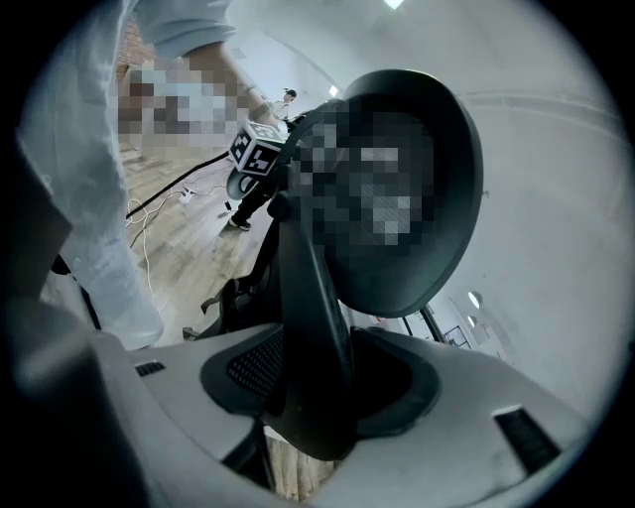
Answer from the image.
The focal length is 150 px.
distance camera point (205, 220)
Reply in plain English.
The distance from the camera to point (205, 220) is 119 cm.
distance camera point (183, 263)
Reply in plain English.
The distance from the camera to point (183, 263) is 84 cm.
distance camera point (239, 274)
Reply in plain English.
The distance from the camera to point (239, 274) is 117 cm.
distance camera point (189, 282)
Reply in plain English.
The distance from the camera to point (189, 282) is 81 cm.
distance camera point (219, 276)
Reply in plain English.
The distance from the camera to point (219, 276) is 102 cm.
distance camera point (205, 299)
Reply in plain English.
The distance from the camera to point (205, 299) is 84 cm.
